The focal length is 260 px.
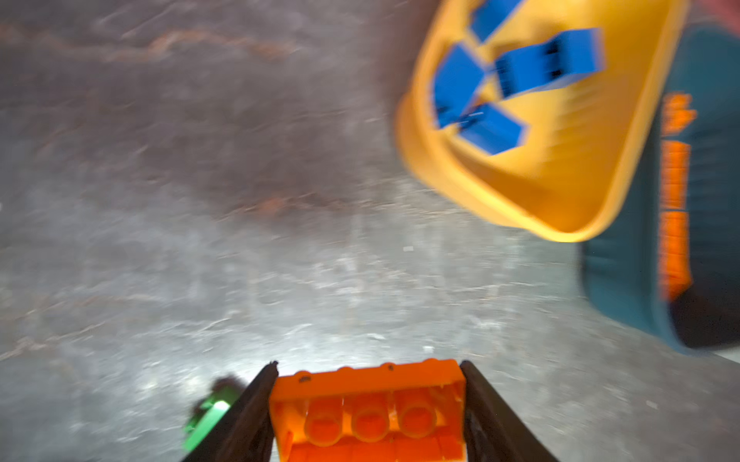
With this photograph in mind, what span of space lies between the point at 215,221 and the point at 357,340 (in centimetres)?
12.8

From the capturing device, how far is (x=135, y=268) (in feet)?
0.527

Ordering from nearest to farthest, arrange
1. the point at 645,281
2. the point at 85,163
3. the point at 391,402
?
the point at 391,402
the point at 85,163
the point at 645,281

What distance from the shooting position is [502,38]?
228mm

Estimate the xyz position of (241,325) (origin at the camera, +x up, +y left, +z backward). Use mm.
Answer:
(-61, 85, -177)

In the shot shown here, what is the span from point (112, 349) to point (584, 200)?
32.9 cm

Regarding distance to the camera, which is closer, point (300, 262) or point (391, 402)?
point (391, 402)

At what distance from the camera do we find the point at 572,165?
0.702 ft

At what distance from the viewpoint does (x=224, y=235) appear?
0.174 meters

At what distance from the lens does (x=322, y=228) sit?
0.629 feet

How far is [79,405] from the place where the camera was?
0.154m

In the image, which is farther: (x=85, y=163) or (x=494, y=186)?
(x=494, y=186)

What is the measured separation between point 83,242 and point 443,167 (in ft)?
0.703

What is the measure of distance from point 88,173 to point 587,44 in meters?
0.367

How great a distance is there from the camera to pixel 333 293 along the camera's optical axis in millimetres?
194

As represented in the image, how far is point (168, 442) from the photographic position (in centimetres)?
16.6

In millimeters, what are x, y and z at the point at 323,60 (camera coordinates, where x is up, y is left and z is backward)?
(115, 32, -191)

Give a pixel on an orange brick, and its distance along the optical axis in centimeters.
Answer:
(368, 408), 8.2 centimeters
